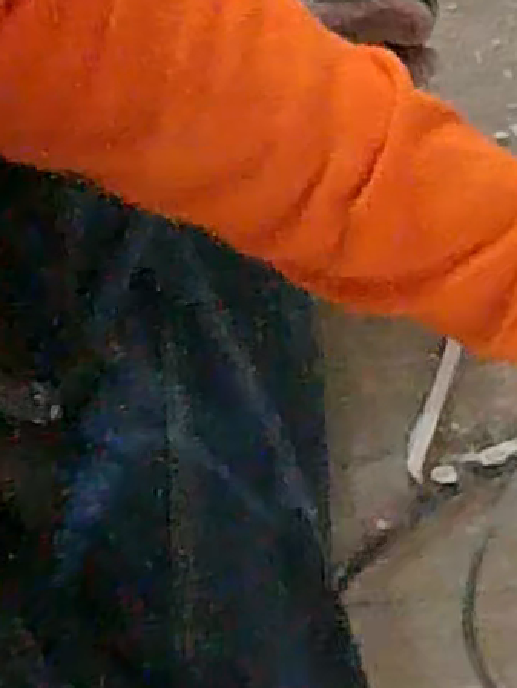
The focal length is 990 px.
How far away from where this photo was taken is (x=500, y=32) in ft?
2.005

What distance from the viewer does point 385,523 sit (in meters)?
0.597

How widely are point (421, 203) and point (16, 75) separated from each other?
129mm

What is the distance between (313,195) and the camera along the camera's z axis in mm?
305

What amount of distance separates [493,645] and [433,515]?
79 mm

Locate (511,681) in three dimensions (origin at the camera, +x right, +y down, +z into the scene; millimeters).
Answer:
(145, 190, 585)

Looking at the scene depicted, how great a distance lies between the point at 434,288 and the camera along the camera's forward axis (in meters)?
0.304

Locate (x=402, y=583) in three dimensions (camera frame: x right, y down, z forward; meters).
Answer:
(0.085, 0.137, 0.595)

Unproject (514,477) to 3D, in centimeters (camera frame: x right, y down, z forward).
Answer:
(15.1, 7.8, 58.8)

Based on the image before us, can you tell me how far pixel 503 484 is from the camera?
1.933 ft

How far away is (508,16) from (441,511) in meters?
0.316

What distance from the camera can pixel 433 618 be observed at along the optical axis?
1.943 ft

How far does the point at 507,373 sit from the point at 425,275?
1.049 feet

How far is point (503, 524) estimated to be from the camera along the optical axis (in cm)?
59.1

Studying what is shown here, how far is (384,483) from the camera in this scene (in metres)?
0.596

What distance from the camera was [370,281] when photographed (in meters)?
0.315

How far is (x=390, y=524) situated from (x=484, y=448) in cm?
7.1

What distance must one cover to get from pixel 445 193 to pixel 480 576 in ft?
1.169
